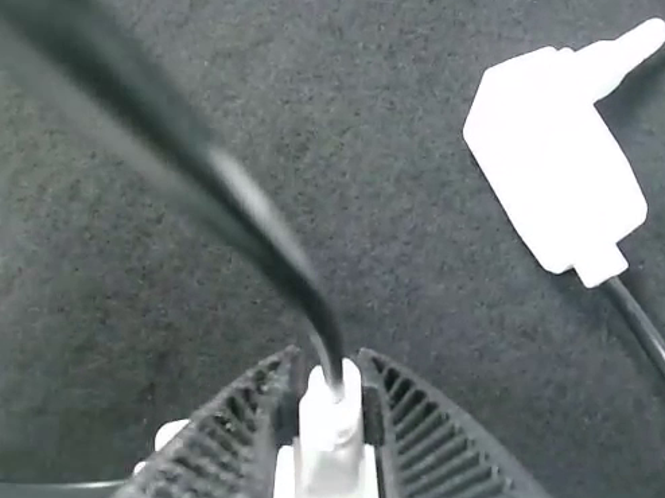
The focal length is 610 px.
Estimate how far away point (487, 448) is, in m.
0.10
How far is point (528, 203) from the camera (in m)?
0.15
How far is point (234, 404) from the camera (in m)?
0.11
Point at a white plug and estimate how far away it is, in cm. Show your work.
Position in the image: (551, 159)
Opposite edges: (544, 267), (569, 49)
Size in pixels = √((569 − 544)² + (267 − 49)²) = 219 px
Actual size ≈ 5.2 cm
Distance = focal length × actual size / size in pixels = 610 × 5.2 / 219 = 14.5 cm
